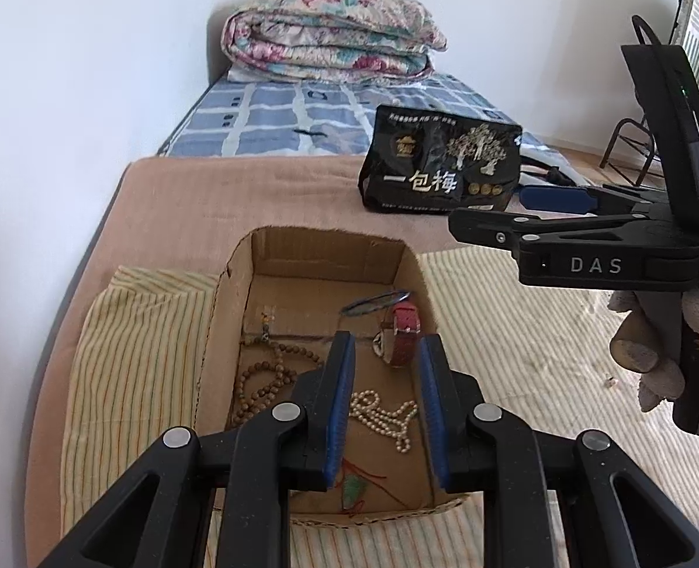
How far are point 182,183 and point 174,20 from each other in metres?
0.438

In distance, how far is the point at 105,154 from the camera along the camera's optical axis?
420mm

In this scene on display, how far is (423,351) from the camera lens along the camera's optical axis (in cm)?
11.1

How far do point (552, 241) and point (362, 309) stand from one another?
25.3 cm

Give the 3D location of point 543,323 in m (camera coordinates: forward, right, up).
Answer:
(0.376, 0.223, -0.050)

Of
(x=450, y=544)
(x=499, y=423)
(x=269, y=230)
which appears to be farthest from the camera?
(x=269, y=230)

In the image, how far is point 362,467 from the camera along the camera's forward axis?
0.822 ft

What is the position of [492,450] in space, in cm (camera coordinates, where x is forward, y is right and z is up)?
(6.8, 3.0, -3.7)

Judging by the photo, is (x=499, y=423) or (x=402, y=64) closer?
(x=499, y=423)

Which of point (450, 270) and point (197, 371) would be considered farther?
point (450, 270)

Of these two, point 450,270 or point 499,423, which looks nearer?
point 499,423

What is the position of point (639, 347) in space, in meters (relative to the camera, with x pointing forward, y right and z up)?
(0.126, 0.133, -0.033)

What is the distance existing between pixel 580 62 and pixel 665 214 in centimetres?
214.1

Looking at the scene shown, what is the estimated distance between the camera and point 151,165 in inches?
20.09

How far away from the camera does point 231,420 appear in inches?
10.33

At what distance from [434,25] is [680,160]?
1169mm

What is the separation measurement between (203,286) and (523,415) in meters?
0.343

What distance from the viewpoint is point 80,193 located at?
1.194 feet

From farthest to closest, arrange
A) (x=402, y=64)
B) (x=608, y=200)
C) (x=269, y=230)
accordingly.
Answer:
(x=402, y=64) → (x=269, y=230) → (x=608, y=200)

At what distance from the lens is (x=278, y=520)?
0.172ft

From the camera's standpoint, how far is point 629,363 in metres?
0.130

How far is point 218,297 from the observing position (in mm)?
277

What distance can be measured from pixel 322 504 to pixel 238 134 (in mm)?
696
